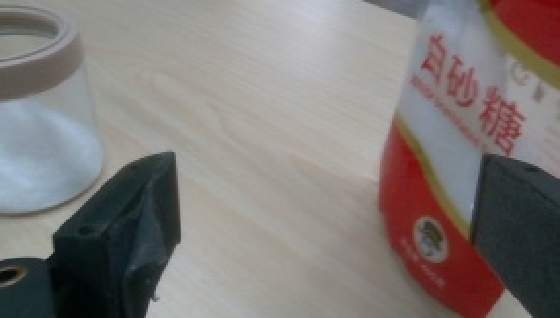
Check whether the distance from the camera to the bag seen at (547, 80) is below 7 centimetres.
no
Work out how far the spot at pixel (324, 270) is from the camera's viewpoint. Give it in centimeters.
22.7
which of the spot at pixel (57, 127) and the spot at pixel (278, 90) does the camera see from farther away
spot at pixel (278, 90)
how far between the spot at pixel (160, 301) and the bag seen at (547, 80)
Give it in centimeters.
18.6
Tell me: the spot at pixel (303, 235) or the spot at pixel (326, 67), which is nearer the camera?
spot at pixel (303, 235)
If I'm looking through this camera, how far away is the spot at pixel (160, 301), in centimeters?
20.6
